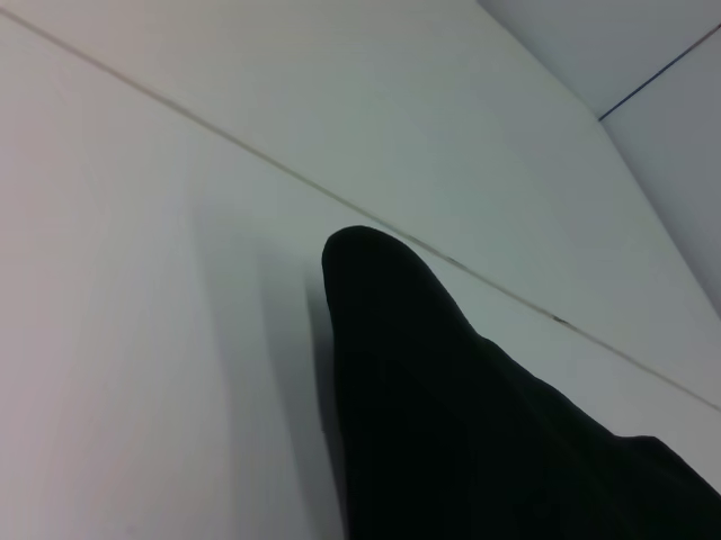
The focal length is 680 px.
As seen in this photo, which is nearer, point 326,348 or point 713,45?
point 326,348

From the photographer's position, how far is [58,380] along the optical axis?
169mm

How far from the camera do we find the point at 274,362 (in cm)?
22.6

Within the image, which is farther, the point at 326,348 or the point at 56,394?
the point at 326,348

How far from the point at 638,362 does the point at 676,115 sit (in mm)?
520

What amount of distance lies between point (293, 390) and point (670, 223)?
2.486 ft

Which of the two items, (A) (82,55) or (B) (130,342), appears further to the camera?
(A) (82,55)

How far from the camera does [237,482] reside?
18.8 cm

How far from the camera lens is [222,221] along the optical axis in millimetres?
251

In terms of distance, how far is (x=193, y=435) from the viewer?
0.614 feet

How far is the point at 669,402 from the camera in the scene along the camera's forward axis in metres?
0.487

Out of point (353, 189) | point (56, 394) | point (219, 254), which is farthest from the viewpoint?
point (353, 189)

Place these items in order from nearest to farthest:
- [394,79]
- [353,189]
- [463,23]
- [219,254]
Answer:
[219,254]
[353,189]
[394,79]
[463,23]

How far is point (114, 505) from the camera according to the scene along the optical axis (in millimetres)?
161

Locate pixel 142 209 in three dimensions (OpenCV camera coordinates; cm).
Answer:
(-6.9, -2.1, 22.5)

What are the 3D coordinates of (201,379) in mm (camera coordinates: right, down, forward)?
(-44, 31, 201)

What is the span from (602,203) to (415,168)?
1.166 feet

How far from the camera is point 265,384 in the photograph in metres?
0.218

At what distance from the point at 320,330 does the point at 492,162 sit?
0.318 metres

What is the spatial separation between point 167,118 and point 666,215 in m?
0.752

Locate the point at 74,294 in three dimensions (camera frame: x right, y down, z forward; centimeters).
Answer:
(-7.5, 0.6, 18.7)

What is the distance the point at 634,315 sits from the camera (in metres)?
0.550

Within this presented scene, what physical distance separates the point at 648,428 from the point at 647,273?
26.5cm
